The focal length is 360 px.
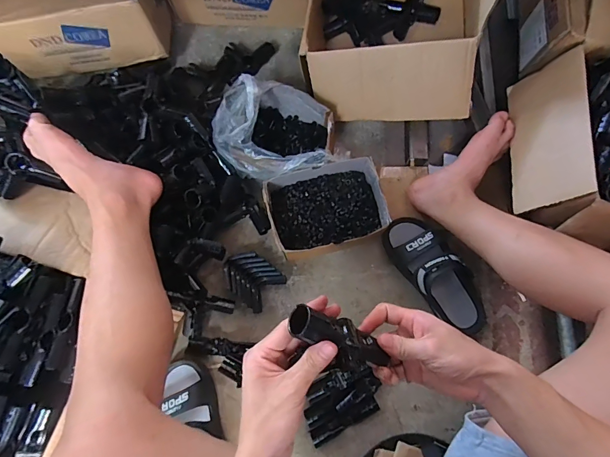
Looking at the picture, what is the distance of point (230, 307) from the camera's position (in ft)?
2.18

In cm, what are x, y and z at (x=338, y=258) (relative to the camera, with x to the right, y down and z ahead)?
(6.9, 6.1, 71.4)

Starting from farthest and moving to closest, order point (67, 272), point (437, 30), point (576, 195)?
1. point (437, 30)
2. point (67, 272)
3. point (576, 195)

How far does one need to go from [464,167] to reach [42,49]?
872 millimetres

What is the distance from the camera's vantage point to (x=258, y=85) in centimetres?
69.2

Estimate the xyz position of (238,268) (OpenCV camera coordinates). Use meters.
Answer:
(-0.125, 0.077, 0.687)

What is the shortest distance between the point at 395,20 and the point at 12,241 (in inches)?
33.18

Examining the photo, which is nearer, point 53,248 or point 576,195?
point 576,195

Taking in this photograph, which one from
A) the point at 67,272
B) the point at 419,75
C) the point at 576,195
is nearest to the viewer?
the point at 576,195

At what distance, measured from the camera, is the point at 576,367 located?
40.8 cm

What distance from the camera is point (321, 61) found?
0.69 metres

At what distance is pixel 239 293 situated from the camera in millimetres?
680

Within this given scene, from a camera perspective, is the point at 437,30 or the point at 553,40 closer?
the point at 553,40

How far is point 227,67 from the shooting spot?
813mm

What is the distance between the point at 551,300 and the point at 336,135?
0.51 meters

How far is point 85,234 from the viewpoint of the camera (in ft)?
2.03

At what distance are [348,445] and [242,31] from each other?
36.70 inches

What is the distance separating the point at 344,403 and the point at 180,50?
0.85 metres

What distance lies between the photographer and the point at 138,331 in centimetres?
49.0

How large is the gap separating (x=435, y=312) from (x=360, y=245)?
19.2cm

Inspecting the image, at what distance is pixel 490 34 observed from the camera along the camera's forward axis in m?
0.83

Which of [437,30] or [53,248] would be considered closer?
[53,248]

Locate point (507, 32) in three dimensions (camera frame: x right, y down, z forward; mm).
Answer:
(468, -453, 799)
